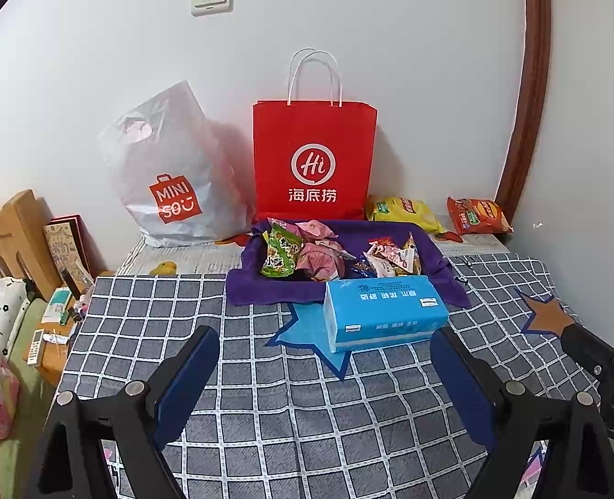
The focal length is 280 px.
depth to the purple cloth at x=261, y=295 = 0.410 meters.
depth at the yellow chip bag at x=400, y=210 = 0.623 meters.
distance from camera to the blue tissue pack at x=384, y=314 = 0.332 meters.
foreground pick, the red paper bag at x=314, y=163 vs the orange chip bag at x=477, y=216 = The red paper bag.
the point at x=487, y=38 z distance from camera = 0.438 meters.
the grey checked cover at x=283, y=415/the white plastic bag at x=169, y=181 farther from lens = The white plastic bag.
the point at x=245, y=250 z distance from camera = 0.482 meters.
